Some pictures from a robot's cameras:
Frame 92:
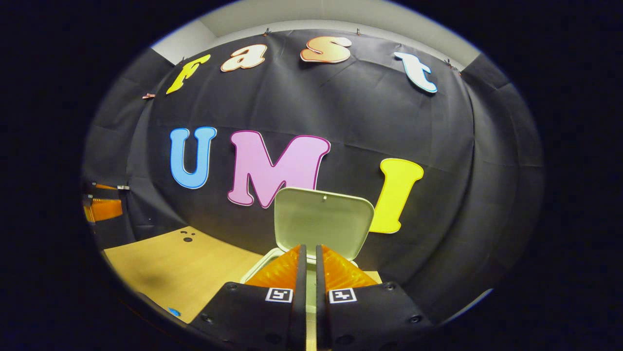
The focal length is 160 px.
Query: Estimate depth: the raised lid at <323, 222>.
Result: Depth: 30.3 centimetres.
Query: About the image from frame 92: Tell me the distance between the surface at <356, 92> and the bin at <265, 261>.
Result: 59.1 centimetres or so.
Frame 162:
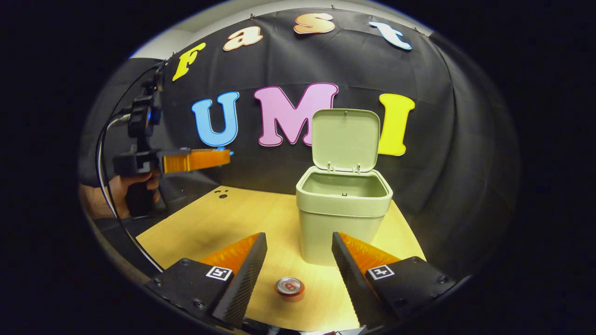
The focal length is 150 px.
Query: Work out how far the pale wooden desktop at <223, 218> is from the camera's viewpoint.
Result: It's 59.4 centimetres away.
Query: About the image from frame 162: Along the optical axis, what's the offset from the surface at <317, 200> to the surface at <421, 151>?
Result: by 22.4 centimetres
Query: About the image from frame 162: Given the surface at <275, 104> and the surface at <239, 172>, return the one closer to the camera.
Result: That would be the surface at <275, 104>.
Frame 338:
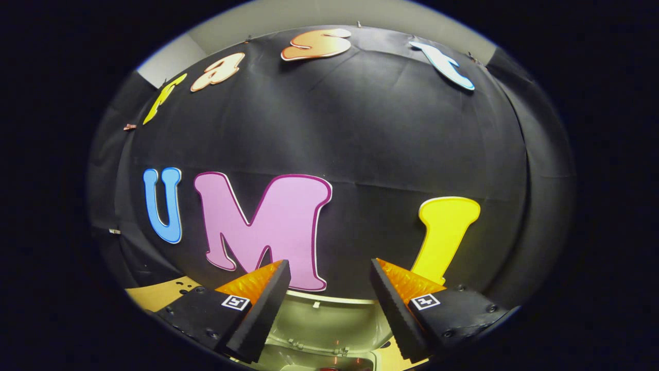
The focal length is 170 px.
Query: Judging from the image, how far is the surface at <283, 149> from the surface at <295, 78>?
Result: Around 20.0 centimetres.
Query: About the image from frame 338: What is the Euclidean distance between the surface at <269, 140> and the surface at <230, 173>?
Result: The distance is about 12.0 centimetres.
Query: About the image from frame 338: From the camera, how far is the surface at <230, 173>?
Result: The depth is 30.9 centimetres.
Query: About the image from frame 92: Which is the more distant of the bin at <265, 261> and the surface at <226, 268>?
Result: It's the surface at <226, 268>.
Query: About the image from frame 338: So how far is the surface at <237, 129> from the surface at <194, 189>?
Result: roughly 21.3 centimetres
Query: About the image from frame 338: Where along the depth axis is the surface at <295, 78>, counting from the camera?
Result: Roughly 28.3 centimetres.
